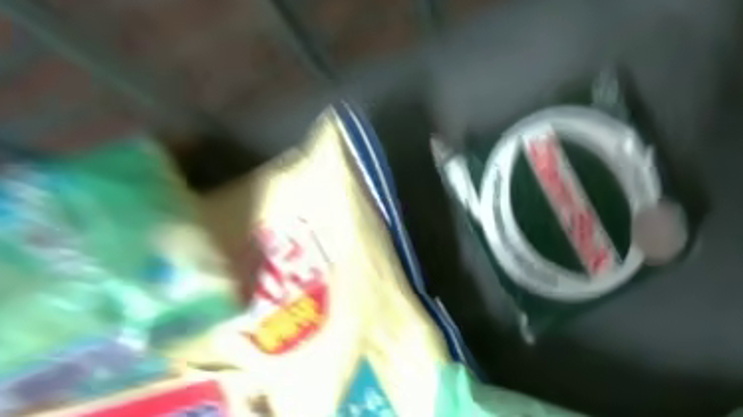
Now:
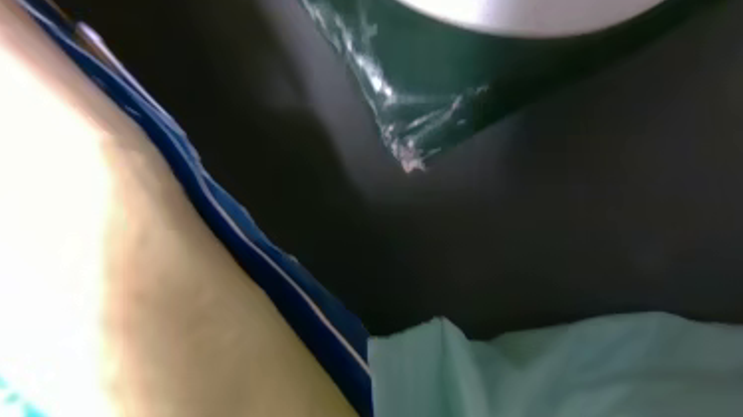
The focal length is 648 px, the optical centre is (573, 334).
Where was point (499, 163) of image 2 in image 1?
[561, 340]
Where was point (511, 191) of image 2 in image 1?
[566, 352]
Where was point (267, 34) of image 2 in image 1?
[477, 295]
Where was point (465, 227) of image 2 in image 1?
[546, 366]
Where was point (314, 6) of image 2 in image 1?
[500, 290]
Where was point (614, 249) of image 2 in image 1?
[611, 377]
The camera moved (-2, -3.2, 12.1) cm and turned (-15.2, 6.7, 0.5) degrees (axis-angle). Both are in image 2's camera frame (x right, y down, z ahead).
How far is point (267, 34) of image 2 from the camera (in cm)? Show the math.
Match in image 1: (477, 295)
Lens distortion: small
With the camera's turn undone = (477, 295) rotated by (15.2, -6.7, -0.5) degrees = (389, 113)
Disparity in x = 389 - 267 = 122 px
Pixels from centre = 389 - 573 = -184 px
Depth = (focal length * move right - pixels from centre * move ahead) / disparity = (648 * (-2) - (-184) * 12.1) / 122 = (-1296 - (-2226.4)) / 122 = 930.4 / 122 = 7.6 cm
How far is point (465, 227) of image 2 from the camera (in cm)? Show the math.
Match in image 1: (546, 366)
Lens distortion: small
With the camera's turn undone = (546, 366) rotated by (15.2, -6.7, -0.5) degrees = (467, 192)
Disparity in y = 192 - 227 = -35 px
Pixels from centre = 192 - 334 = -142 px
Depth = (focal length * move down - pixels from centre * move ahead) / disparity = (648 * (-3.2) - (-142) * 12.1) / (-35) = (-2073.6 - (-1718.2)) / (-35) = -355.4 / (-35) = 10.2 cm
